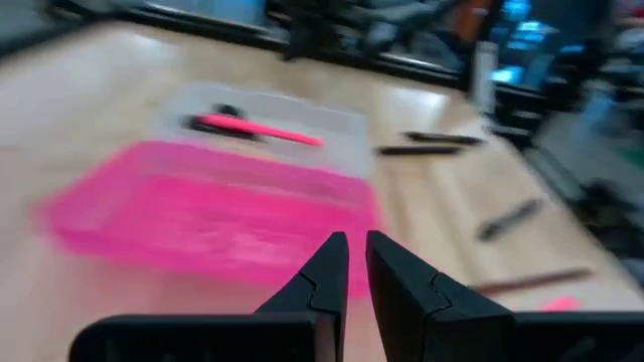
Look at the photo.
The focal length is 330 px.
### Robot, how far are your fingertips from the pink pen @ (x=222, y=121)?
28.4 cm

